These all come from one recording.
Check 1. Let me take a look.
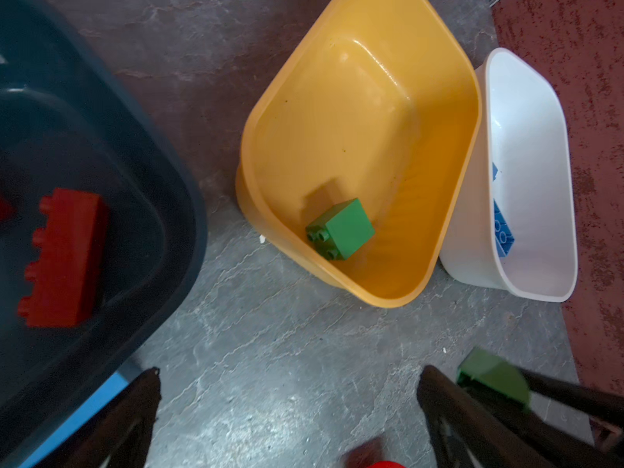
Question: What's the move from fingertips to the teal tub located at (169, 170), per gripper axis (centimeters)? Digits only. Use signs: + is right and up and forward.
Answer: -5.8, 5.4, 6.9

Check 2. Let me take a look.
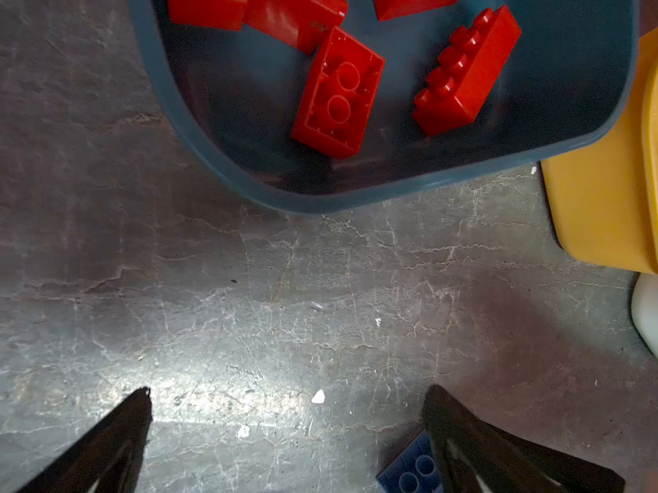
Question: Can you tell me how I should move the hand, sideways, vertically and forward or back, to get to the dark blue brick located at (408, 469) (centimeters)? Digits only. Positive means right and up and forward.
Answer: 8.5, -12.9, 4.4

